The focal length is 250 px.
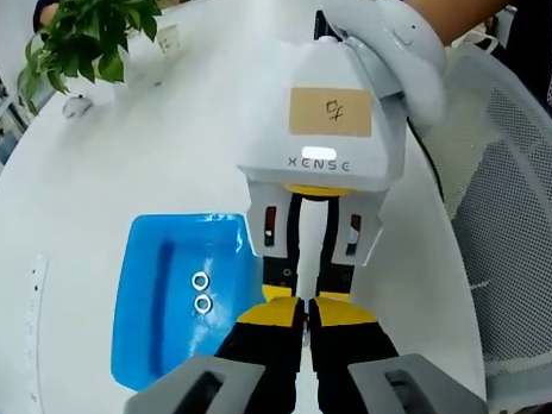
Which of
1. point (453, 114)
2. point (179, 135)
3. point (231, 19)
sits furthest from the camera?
point (231, 19)

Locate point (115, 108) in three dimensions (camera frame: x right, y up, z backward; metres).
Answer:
(-0.372, 0.209, -0.457)

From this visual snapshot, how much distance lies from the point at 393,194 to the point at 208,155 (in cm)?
24.6

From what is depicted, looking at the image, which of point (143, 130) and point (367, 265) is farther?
point (143, 130)

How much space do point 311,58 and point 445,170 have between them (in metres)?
0.326

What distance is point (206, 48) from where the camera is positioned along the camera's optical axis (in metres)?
0.559

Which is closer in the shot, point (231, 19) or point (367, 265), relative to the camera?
point (367, 265)

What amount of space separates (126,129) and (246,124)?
1.457 ft

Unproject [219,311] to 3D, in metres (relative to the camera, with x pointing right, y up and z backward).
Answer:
(-0.056, -0.100, -0.224)

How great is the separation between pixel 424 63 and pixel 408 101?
0.052ft

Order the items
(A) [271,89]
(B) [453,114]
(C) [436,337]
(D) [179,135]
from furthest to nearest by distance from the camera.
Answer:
1. (D) [179,135]
2. (B) [453,114]
3. (C) [436,337]
4. (A) [271,89]

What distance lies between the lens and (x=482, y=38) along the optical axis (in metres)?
1.075

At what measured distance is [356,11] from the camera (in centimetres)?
6.3

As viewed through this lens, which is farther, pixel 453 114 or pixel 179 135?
pixel 179 135

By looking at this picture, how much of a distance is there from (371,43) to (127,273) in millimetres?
249

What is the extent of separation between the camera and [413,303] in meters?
0.203

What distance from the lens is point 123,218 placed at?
0.297 meters

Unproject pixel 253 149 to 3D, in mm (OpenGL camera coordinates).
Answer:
(-7, 19, -80)

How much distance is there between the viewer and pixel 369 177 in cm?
7.5

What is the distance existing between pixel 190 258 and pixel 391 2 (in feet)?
0.879

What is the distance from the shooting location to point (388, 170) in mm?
75

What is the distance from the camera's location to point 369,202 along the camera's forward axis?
14.1 centimetres

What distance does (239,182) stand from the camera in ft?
1.002
